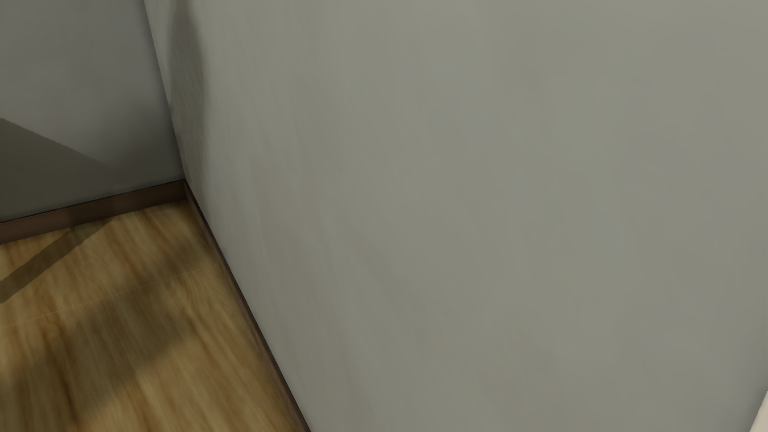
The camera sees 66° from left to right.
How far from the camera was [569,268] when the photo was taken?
331 mm

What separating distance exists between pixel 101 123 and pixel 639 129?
207.5cm

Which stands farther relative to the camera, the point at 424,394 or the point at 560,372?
the point at 424,394

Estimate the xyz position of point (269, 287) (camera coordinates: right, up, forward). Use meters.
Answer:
(-0.237, -0.148, 1.222)

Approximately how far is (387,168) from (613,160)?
0.262 meters

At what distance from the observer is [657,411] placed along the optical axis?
298 mm

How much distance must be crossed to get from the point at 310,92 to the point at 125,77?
1.579 metres

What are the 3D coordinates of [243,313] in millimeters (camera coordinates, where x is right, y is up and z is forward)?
(-390, -271, 1640)

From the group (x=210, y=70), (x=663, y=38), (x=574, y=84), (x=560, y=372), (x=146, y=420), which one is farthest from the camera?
(x=146, y=420)

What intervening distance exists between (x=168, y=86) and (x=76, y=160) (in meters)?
0.436

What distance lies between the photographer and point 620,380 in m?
0.317

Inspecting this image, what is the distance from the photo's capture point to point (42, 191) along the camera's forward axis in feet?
6.647

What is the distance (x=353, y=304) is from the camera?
72.0cm

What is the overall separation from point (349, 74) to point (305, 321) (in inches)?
21.96

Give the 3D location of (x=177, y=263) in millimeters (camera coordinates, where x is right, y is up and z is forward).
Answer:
(-665, -153, 1903)

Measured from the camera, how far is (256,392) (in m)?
1.432

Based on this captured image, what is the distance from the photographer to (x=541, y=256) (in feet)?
1.152

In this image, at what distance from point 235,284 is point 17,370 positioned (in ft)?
1.908

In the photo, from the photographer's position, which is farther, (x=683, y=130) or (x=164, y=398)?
(x=164, y=398)

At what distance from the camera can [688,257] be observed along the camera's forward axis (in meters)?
0.256

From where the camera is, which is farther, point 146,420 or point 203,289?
point 203,289

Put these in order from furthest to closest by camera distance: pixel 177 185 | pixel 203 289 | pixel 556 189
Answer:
1. pixel 177 185
2. pixel 203 289
3. pixel 556 189

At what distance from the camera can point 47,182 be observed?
2.020 m
